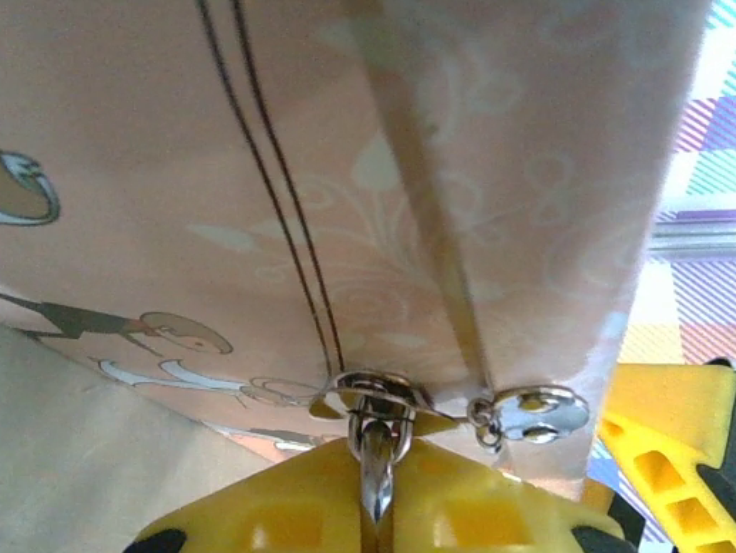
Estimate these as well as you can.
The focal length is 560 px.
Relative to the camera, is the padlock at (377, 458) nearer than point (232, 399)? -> yep
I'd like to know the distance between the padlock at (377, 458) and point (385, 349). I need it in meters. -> approx. 0.015 m
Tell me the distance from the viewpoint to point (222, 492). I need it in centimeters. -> approx. 7.2 cm
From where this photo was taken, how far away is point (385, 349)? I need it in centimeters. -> approx. 7.2 cm
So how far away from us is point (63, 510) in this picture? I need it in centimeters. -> approx. 9.4 cm
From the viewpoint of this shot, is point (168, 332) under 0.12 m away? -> yep
